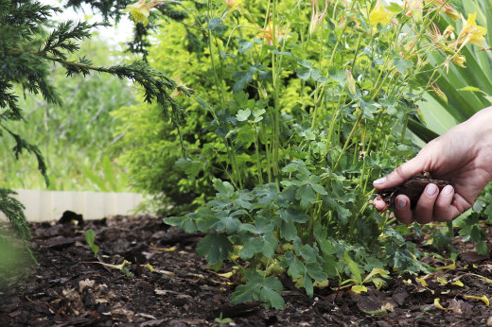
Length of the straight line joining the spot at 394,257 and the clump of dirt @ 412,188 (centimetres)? approx 10.3 centimetres
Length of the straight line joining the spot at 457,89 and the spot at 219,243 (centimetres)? approx 56.5 centimetres
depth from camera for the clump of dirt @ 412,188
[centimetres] Depth: 81.8 centimetres.
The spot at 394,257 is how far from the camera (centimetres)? That's 87.9 centimetres.
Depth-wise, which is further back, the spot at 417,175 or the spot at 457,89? the spot at 457,89
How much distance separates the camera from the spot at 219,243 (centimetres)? 78.2 centimetres.
